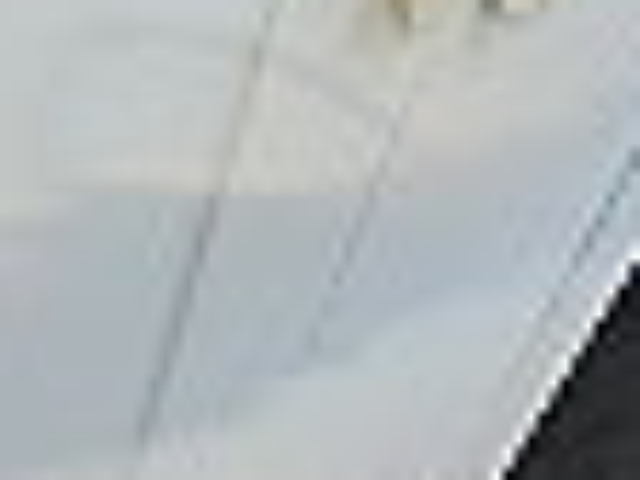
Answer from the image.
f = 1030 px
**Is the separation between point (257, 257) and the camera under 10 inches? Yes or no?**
No.

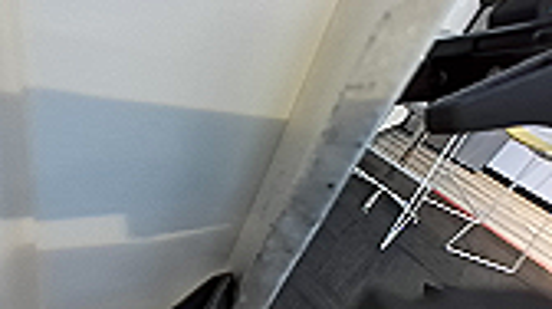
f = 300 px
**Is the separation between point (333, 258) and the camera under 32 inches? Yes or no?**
No.

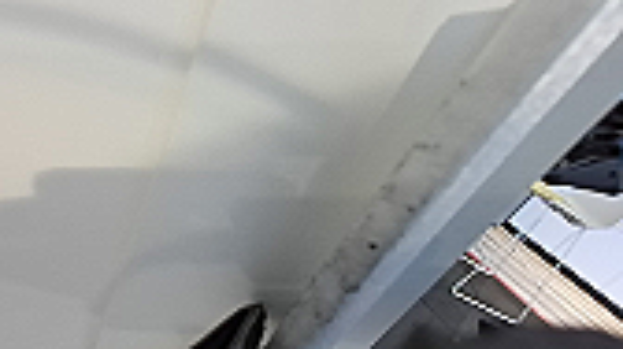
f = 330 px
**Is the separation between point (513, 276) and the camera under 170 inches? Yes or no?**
Yes.

